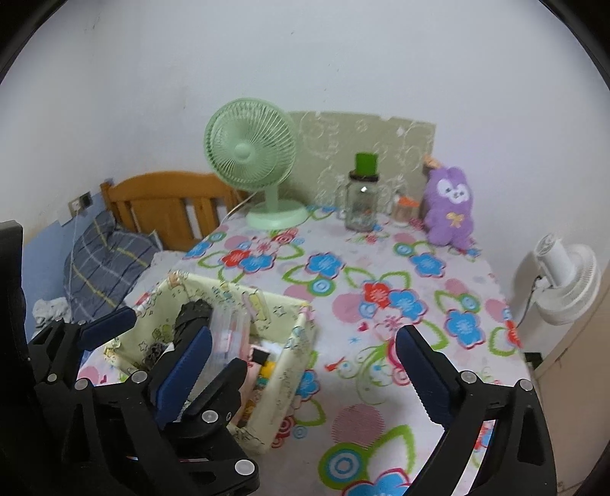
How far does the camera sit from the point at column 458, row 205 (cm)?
47.0 centimetres.
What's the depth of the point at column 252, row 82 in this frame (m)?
0.536 metres.
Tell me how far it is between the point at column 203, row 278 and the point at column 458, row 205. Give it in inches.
22.1 inches.
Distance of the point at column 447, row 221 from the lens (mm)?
480 millimetres.
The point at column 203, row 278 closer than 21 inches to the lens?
Yes.
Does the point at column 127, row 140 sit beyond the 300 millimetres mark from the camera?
Yes.
